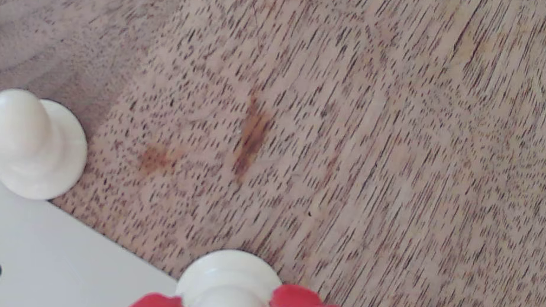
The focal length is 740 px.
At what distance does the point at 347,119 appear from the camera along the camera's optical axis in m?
0.143

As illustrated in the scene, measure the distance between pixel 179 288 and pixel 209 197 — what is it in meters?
0.019

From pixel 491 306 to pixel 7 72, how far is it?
0.109 metres

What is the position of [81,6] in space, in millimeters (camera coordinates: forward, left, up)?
(140, 38, 30)

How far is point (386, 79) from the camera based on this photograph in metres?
0.145

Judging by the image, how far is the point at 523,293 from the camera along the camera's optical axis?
0.471ft

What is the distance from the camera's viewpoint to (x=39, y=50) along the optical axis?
13.8cm

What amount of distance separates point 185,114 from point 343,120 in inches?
1.22

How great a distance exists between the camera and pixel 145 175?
13.7 cm

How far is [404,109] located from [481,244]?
0.032 meters

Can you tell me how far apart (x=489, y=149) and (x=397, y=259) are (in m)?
0.031

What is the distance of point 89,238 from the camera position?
13.4 centimetres

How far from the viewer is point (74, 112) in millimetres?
137

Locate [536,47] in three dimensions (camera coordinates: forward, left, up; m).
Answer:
(0.150, -0.059, 0.024)

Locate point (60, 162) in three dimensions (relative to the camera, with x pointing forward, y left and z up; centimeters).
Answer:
(12.9, 3.8, -0.2)

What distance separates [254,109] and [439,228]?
0.044 meters

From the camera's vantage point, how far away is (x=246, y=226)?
139 millimetres

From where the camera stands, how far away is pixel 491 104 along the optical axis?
5.80 inches
